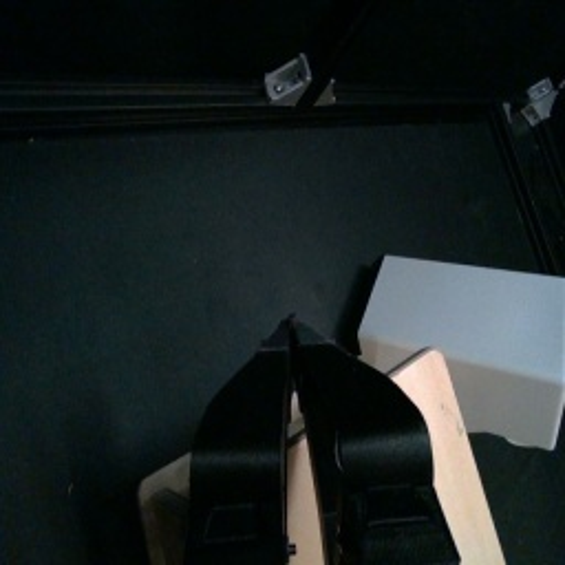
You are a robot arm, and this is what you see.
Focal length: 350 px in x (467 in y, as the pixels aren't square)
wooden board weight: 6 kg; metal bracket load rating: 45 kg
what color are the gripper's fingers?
the gripper's fingers are black.
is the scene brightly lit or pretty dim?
it's pretty dim, with much of the scene in shadow.
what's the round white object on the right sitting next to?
it's boxy, not round, and it's next to a wooden piece
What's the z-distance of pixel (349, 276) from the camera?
Roughly 10.4 inches.
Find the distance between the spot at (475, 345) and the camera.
Roughly 8.6 inches.
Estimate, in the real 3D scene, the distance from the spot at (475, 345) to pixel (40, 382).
Roughly 9.5 inches.
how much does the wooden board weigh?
the wooden board weighs 6 kg.
